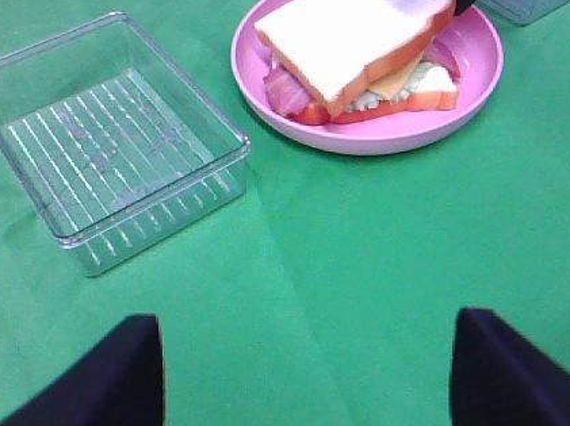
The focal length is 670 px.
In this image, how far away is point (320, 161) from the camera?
0.487 meters

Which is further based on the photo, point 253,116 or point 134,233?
point 253,116

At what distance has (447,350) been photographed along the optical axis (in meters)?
0.391

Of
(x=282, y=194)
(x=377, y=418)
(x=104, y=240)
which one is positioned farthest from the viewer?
(x=282, y=194)

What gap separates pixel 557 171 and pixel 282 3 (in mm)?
266

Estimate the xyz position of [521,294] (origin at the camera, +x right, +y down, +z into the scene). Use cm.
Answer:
(14.6, 5.0, 41.2)

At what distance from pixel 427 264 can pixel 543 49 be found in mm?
247

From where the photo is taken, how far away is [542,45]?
1.828 ft

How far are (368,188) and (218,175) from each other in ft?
0.353

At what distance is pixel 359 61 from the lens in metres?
0.466

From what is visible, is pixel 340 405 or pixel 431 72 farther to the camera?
pixel 431 72

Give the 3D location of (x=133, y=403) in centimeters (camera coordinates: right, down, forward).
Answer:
(-2.3, 2.9, 10.3)

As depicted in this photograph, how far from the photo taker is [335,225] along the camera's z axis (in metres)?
0.451

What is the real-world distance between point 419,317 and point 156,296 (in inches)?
6.40

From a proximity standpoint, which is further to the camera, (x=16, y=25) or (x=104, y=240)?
(x=16, y=25)

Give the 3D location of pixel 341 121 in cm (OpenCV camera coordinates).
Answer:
(4.3, -6.9, 49.8)

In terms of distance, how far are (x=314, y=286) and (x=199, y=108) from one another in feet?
0.510

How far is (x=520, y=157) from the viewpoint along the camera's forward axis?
18.91 inches

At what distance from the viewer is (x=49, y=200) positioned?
1.561 feet

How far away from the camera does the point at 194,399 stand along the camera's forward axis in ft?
1.250

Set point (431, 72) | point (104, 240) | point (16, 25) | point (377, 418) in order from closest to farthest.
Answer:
1. point (377, 418)
2. point (104, 240)
3. point (431, 72)
4. point (16, 25)

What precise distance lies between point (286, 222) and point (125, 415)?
35.6 cm

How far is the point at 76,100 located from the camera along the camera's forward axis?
0.540m
